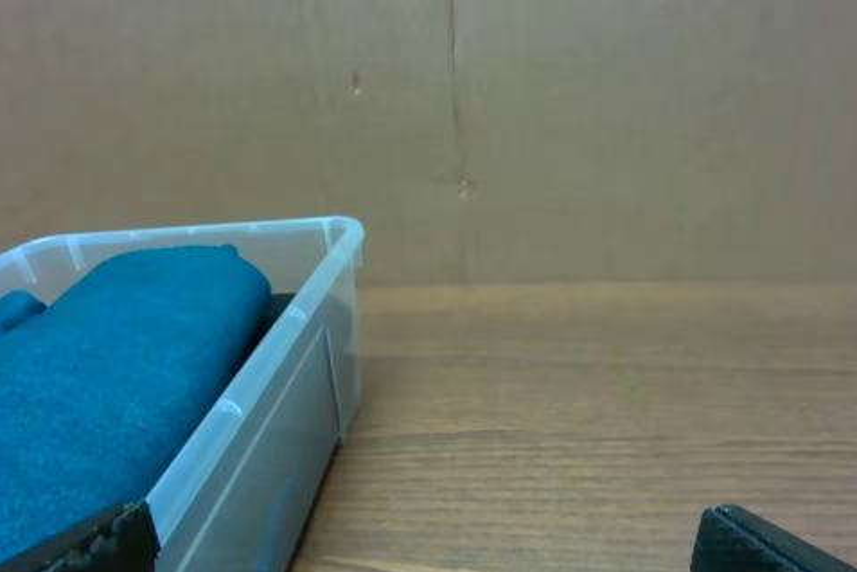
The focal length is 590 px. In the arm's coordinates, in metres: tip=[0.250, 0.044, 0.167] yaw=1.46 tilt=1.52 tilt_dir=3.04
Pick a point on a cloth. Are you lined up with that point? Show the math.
Cloth: pixel (27, 416)
Going straight down, the gripper lands: below the picture
Offset right in the picture ≈ -0.166 m
Offset up in the picture ≈ 0.118 m
Picture right, in the arm's axes = (cos(yaw), sin(yaw)) = (cos(1.46), sin(1.46)) = (0.111, 0.994)
Picture up, in the arm's axes = (-sin(yaw), cos(yaw)) = (-0.994, 0.111)
Move = offset right * picture right + offset up * picture up = -0.166 * (0.111, 0.994) + 0.118 * (-0.994, 0.111) = (-0.136, -0.152) m
Target = tip + move = (0.250, 0.044) + (-0.136, -0.152) = (0.114, -0.108) m
Distance to move = sqrt((-0.136)^2 + (-0.152)^2) = 0.204 m
Lined up (within 0.02 m)? 0.204 >= 0.02, so no
